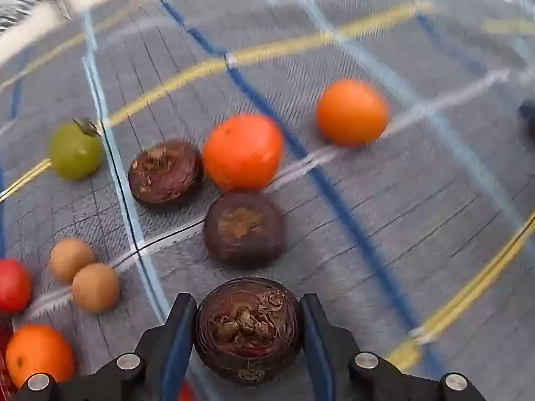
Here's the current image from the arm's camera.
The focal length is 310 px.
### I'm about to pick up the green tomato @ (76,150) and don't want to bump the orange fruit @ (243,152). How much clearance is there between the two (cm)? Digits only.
7.1

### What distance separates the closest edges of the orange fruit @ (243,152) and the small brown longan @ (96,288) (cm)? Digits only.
6.3

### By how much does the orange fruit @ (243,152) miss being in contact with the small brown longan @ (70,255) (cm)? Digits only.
7.0

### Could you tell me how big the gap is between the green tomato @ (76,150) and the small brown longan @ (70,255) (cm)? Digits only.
4.5

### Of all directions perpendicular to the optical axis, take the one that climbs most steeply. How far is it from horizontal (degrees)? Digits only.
31

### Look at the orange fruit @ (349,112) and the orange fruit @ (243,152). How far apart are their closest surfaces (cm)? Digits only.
3.0

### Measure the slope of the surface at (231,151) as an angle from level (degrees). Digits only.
17

